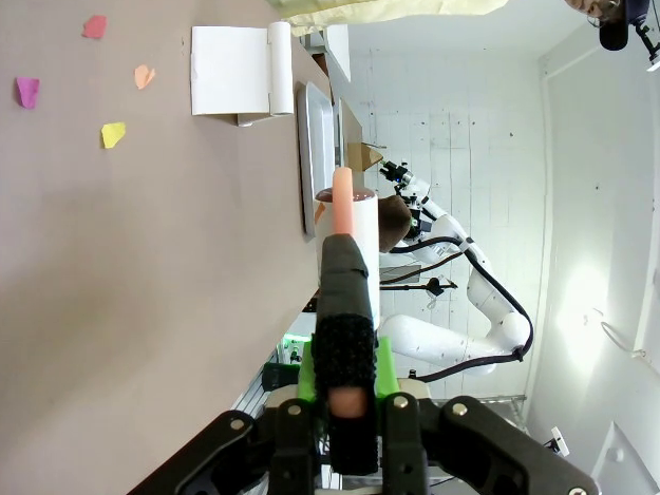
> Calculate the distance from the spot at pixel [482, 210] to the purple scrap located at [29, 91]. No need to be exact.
Close to 14 ft.
